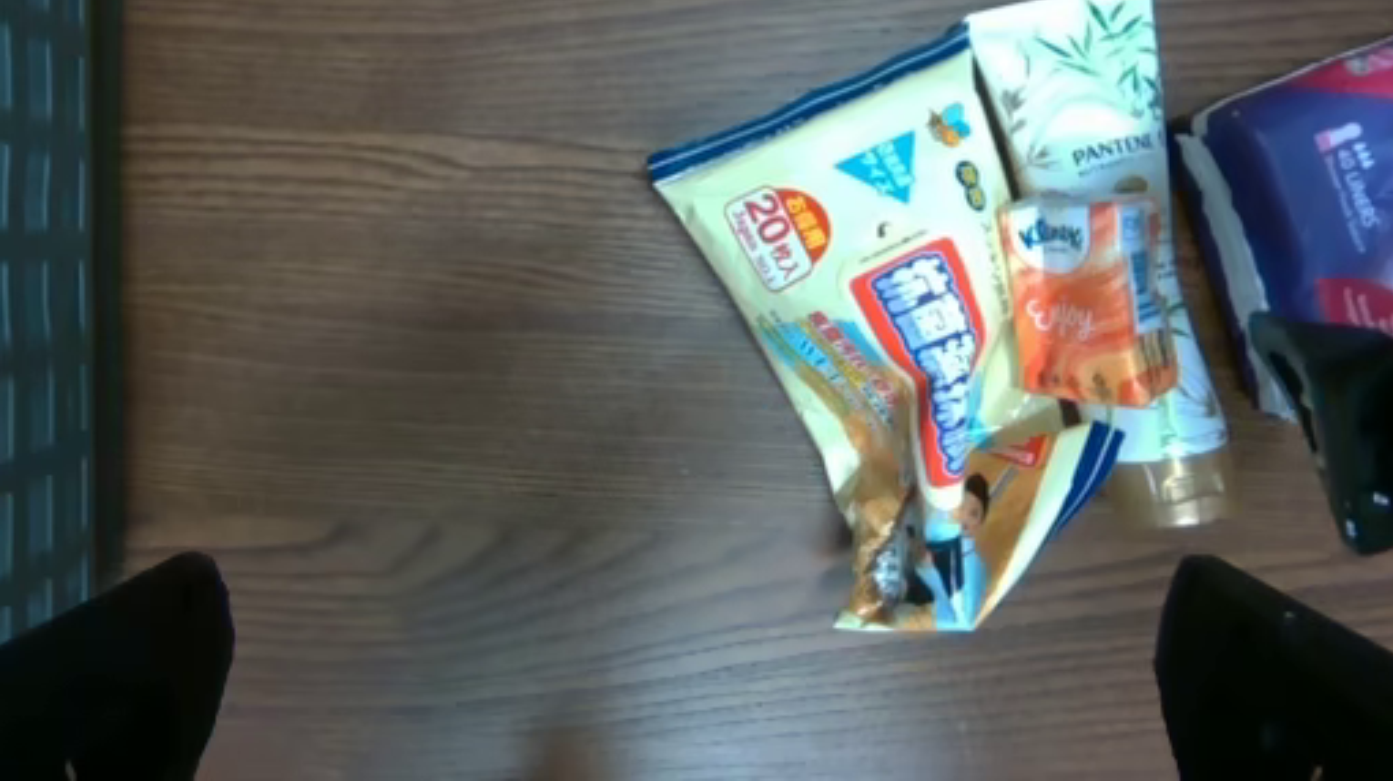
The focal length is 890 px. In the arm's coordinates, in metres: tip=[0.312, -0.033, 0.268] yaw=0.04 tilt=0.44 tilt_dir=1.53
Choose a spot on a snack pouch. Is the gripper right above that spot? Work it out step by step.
Snack pouch: at (834, 197)
Spot straight below the gripper: (648, 357)
Error right in the image ≈ 0.069 m
Error up in the image ≈ 0.063 m
Image right, in the arm's axes = (cos(yaw), sin(yaw)) = (cos(0.04), sin(0.04)) = (0.999, 0.040)
Image up, in the arm's axes = (-sin(yaw), cos(yaw)) = (-0.040, 0.999)
Move = error right × image right + error up × image up = 0.069 × (0.999, 0.040) + 0.063 × (-0.040, 0.999) = (0.066, 0.066) m
Target = tip + move = (0.312, -0.033) + (0.066, 0.066) = (0.378, 0.033) m
Length of the move = √(0.066² + 0.066²) = 0.093 m
Lined up (within 0.02 m)? 0.093 ≥ 0.02, so no
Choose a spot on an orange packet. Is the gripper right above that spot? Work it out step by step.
Orange packet: at (1077, 244)
Spot straight below the gripper: (648, 357)
Error right in the image ≈ 0.150 m
Error up in the image ≈ 0.047 m
Image right, in the arm's axes = (cos(yaw), sin(yaw)) = (cos(0.04), sin(0.04)) = (0.999, 0.040)
Image up, in the arm's axes = (-sin(yaw), cos(yaw)) = (-0.040, 0.999)
Move = error right × image right + error up × image up = 0.150 × (0.999, 0.040) + 0.047 × (-0.040, 0.999) = (0.148, 0.053) m
Target = tip + move = (0.312, -0.033) + (0.148, 0.053) = (0.460, 0.020) m
Length of the move = √(0.148² + 0.053²) = 0.157 m
Lined up (within 0.02 m)? 0.157 ≥ 0.02, so no
